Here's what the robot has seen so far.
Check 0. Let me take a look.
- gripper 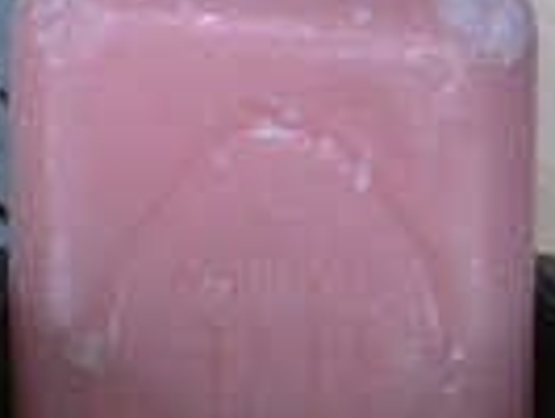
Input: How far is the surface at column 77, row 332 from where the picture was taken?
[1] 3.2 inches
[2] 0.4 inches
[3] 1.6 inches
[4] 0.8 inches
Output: [1] 3.2 inches
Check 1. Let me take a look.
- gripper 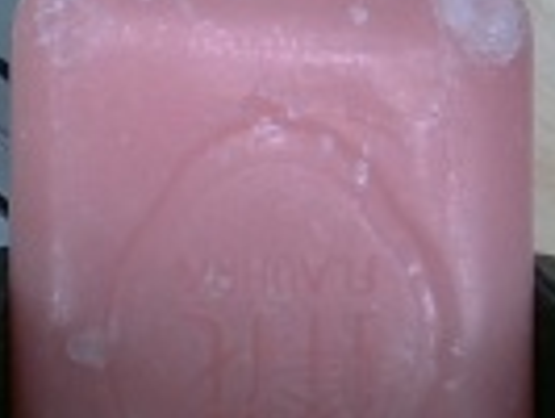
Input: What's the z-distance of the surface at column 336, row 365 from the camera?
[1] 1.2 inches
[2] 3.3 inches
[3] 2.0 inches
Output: [2] 3.3 inches
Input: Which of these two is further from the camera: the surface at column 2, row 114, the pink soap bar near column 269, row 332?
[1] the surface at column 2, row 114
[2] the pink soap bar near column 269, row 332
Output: [1] the surface at column 2, row 114
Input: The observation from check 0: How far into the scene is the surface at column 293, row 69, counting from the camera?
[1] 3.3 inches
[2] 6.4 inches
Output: [1] 3.3 inches
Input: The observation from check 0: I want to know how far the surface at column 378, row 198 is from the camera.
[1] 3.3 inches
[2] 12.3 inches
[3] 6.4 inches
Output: [1] 3.3 inches
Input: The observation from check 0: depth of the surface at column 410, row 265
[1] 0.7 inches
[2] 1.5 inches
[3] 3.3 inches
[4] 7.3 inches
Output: [3] 3.3 inches
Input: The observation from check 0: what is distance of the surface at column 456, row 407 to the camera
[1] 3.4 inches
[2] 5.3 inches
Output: [1] 3.4 inches
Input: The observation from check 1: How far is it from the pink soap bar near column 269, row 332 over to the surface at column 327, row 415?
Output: 0.4 inches
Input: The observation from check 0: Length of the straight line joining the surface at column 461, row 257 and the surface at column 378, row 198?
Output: 0.4 inches
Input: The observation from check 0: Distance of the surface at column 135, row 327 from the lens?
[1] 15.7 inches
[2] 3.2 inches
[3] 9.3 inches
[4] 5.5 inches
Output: [2] 3.2 inches
